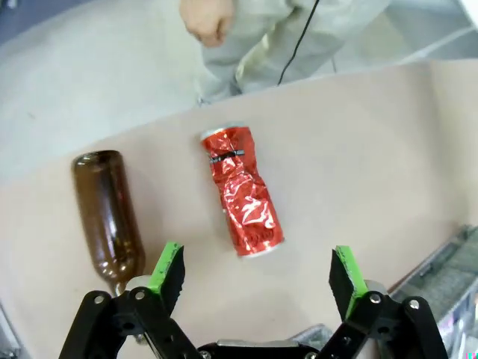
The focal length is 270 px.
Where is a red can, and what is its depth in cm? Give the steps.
Position in the image: (243, 191)
Edges: (223, 128), (262, 252)
Size in the image = √((262 − 223)² + (252 − 128)²) = 130 px
True size ≈ 11.9 cm
Depth = focal length × true size ÷ size in the image = 270 × 11.9 ÷ 130 = 24.7 cm
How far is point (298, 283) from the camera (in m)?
0.303
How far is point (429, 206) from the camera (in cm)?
35.1
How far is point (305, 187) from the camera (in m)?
0.309
